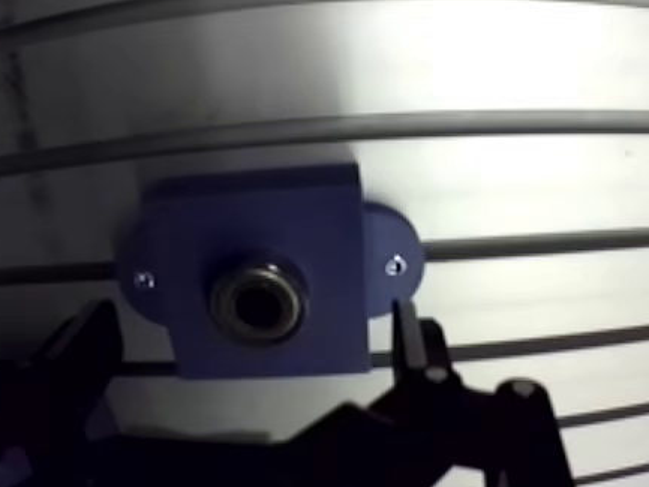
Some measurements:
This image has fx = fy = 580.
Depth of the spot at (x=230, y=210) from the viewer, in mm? approximately 188 mm
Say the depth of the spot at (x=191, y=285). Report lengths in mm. approximately 199 mm
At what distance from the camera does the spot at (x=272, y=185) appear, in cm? approximately 19.0 cm
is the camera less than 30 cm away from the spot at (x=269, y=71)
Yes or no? yes
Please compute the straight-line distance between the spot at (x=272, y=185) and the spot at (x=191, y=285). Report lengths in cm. approximately 4.6 cm
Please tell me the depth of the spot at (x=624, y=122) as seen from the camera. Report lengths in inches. approximately 7.9 in
